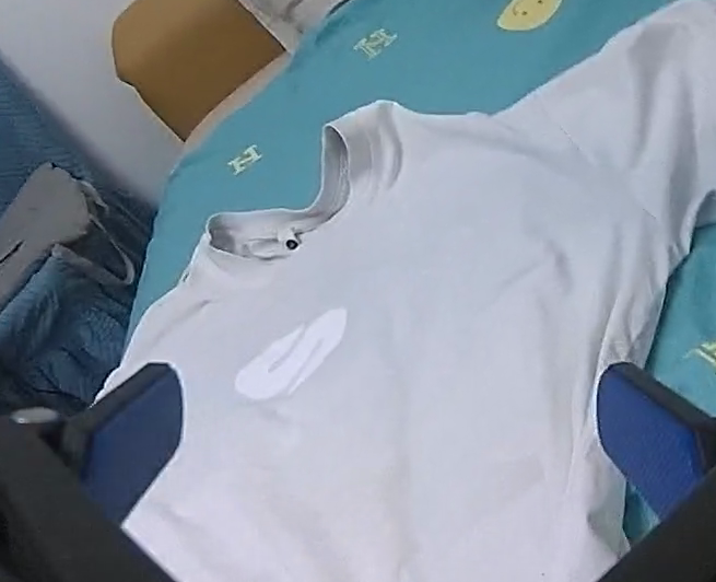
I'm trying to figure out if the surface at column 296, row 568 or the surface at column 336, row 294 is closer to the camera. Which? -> surface at column 296, row 568
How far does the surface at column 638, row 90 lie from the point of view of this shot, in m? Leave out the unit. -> 0.494
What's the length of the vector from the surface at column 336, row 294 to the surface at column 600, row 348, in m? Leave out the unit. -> 0.225
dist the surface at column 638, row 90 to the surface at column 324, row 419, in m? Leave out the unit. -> 0.289
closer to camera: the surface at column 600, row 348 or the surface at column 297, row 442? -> surface at column 600, row 348
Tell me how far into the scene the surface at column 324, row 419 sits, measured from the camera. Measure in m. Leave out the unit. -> 0.492
